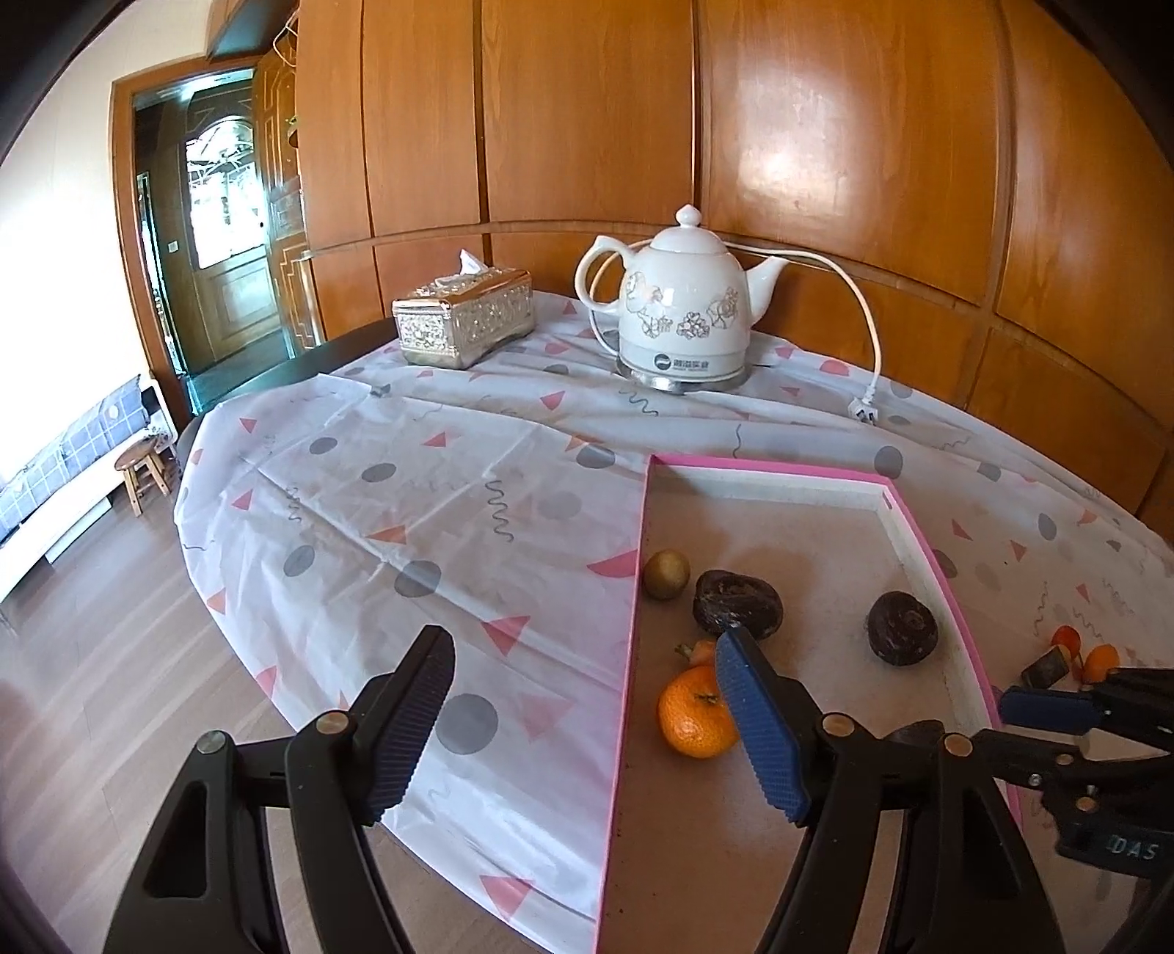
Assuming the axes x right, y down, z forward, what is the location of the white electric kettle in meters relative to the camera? (0.101, -0.200, 0.400)
